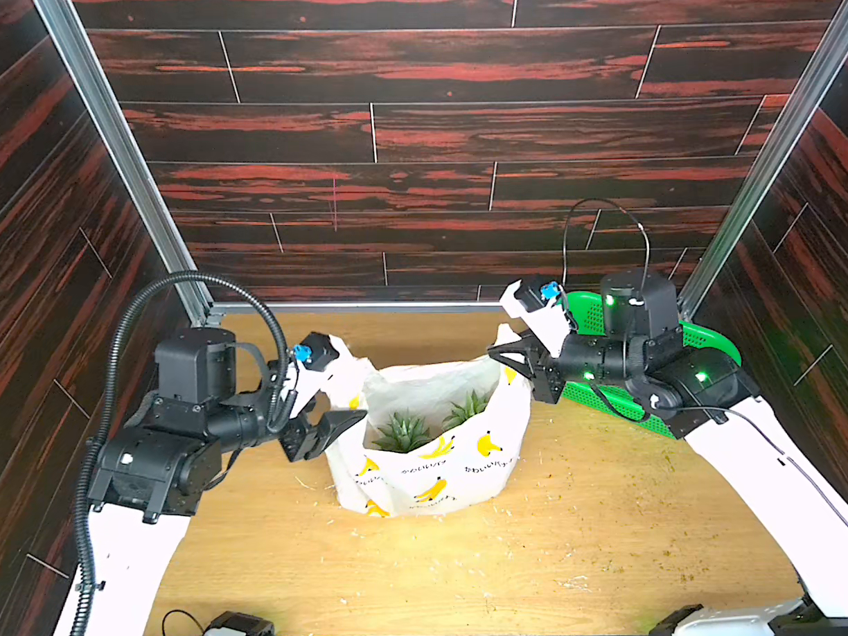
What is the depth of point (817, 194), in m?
0.85
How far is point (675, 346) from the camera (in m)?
0.51
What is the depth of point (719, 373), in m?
0.47
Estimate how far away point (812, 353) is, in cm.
86.6
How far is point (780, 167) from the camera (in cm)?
94.9
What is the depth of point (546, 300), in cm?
55.1
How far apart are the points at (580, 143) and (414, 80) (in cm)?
32.2
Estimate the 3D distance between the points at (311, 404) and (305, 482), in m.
0.45
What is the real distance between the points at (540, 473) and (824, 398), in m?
0.48
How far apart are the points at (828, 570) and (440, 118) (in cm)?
81.1
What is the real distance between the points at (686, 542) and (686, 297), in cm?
60.9
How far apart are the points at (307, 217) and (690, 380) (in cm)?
82.4
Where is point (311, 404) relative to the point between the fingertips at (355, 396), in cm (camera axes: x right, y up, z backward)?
-3.8, -0.3, 7.9
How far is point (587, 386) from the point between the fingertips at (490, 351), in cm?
12.9
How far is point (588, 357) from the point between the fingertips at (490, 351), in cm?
14.1
